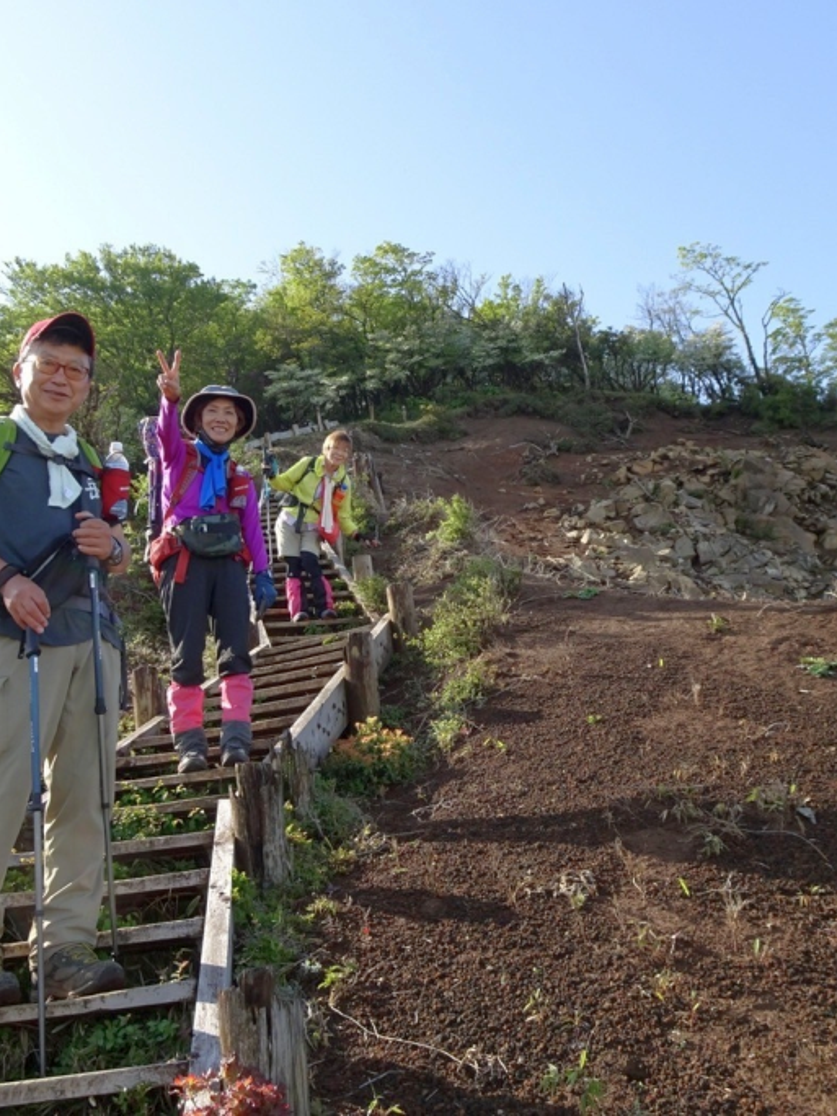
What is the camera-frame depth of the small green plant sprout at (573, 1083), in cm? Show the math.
Edge pixels: (539, 1084), (607, 1085)
Actual size across the view ≈ 22.7 cm
Apparent size = sqrt((607 - 539)^2 + (1085 - 1084)^2) = 68 px
Focal length ≈ 910 px
Depth = focal length * actual size / apparent size = 910 * 22.7 / 68 = 303.8 cm
